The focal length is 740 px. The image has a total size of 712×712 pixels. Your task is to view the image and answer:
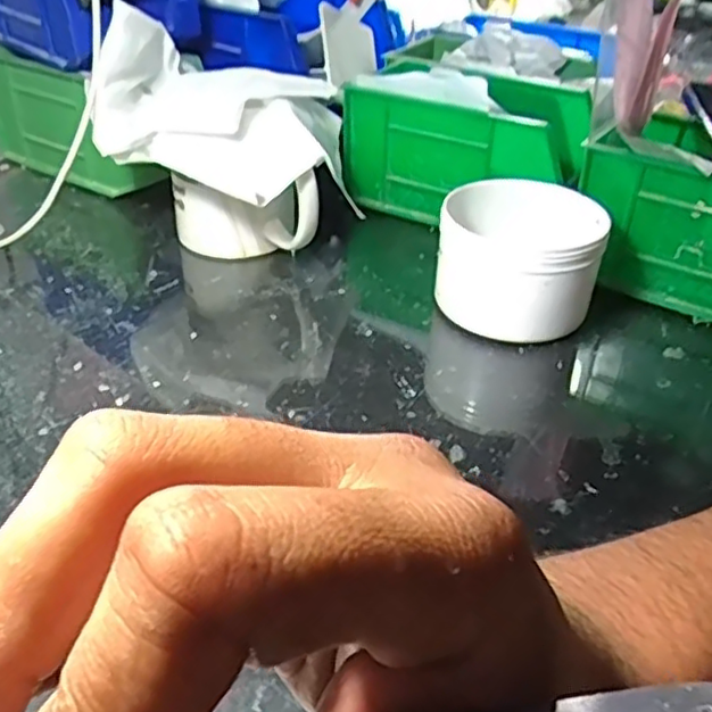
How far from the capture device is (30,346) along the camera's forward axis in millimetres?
404

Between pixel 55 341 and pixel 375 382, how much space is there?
0.178 m

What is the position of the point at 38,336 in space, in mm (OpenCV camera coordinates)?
(-176, -11, 412)

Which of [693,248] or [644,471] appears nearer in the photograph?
[644,471]

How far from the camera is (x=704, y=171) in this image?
0.390 meters

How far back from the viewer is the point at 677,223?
16.83 inches

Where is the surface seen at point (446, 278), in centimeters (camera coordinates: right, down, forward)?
(5.2, -4.5, 43.1)

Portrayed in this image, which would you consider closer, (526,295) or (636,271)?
(526,295)

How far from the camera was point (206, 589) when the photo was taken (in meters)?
0.080

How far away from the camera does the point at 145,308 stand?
0.441 metres

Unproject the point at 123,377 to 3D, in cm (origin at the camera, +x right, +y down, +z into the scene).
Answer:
(-12.0, 1.1, 38.4)

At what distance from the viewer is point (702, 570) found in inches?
7.69

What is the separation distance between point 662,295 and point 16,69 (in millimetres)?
488

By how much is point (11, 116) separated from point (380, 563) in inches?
23.65

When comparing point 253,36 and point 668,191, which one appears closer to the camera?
point 668,191

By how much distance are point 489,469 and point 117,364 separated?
0.200 meters

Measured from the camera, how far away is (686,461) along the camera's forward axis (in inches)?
13.42

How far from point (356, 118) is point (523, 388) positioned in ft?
0.801

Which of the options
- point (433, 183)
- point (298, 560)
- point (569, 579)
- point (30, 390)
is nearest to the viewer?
point (298, 560)

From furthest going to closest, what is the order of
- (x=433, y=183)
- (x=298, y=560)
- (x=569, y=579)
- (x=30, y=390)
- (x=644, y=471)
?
(x=433, y=183), (x=30, y=390), (x=644, y=471), (x=569, y=579), (x=298, y=560)

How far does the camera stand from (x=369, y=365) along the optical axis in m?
0.395

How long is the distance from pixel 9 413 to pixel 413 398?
0.645 ft

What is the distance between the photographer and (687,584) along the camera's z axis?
0.190 metres
